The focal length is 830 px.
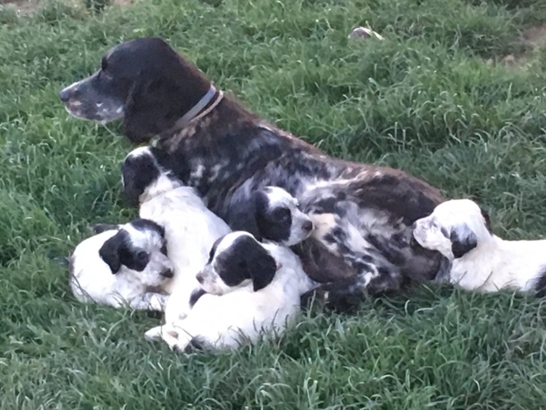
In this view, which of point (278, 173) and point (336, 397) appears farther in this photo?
point (278, 173)

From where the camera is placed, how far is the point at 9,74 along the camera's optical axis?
5.66 metres

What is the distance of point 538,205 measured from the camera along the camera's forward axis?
405 cm

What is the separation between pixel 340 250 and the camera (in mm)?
3408

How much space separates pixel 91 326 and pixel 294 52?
9.25 feet

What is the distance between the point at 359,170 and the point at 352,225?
1.03 ft

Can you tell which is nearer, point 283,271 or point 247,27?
point 283,271

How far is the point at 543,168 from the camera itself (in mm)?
4285

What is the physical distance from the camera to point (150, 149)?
154 inches

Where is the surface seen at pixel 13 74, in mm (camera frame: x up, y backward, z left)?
(891, -5645, 1774)

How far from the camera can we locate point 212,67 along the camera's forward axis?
5.62 metres

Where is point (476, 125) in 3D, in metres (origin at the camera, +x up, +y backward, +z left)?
(0.45, -4.65, -1.15)

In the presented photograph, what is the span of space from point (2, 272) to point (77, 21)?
329 cm

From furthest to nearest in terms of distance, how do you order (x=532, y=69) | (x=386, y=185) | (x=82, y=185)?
(x=532, y=69), (x=82, y=185), (x=386, y=185)

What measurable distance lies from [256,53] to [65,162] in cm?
169

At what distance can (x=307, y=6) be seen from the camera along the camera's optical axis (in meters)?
6.34

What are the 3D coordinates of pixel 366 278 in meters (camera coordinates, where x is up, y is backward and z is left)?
(-0.30, -3.36, -0.38)

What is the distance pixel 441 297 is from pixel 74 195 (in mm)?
2037

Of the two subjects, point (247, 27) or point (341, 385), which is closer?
point (341, 385)

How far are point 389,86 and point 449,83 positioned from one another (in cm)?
37

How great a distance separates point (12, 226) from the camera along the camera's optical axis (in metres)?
4.07

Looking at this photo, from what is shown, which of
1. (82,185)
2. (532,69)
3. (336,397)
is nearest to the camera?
(336,397)

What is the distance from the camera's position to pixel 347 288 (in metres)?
3.35
